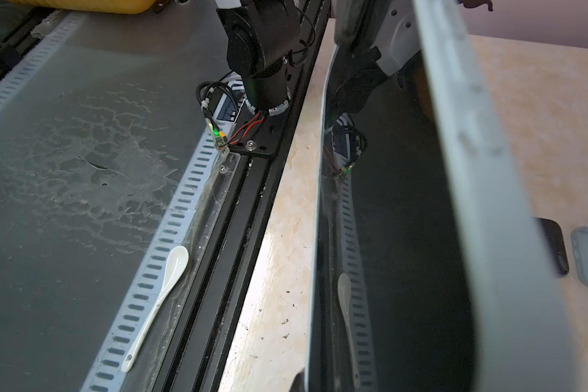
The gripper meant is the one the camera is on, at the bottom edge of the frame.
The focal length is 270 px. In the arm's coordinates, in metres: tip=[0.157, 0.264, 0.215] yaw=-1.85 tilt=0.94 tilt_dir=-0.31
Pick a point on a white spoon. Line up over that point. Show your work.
White spoon: pixel (177, 256)
Spot straight below the gripper: (316, 381)
Offset right in the image ≈ -0.162 m
Offset up in the image ≈ 0.121 m
Image right, in the arm's axes = (cos(yaw), sin(yaw)) = (cos(-1.85), sin(-1.85)) = (-0.276, -0.961)
Image up, in the arm's axes = (-sin(yaw), cos(yaw)) = (0.961, -0.276)
Move = offset right · image right + offset up · image up = -0.162 · (-0.276, -0.961) + 0.121 · (0.961, -0.276) = (0.161, 0.122) m
New position = tip + move = (0.157, 0.264) + (0.161, 0.122) = (0.318, 0.386) m
Distance to move = √(0.161² + 0.122²) = 0.202 m
Already lined up (within 0.02 m)? 0.202 ≥ 0.02, so no
